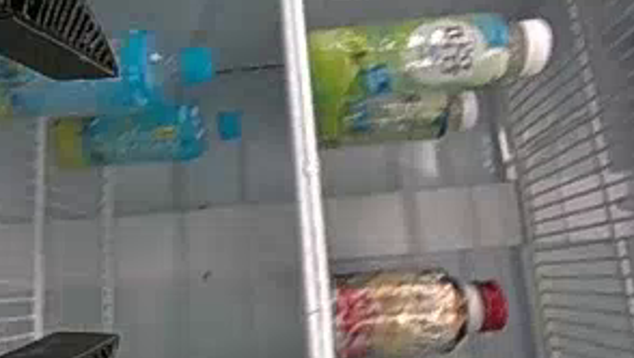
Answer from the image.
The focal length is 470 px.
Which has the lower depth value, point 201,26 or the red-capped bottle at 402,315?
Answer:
The red-capped bottle at 402,315.
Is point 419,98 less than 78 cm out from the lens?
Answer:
Yes.
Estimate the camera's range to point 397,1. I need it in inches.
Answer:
Around 21.2 in.
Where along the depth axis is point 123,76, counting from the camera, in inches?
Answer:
Around 14.0 in.
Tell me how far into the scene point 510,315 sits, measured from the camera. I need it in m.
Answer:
Around 0.617 m.
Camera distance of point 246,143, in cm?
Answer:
Around 67.6 cm.
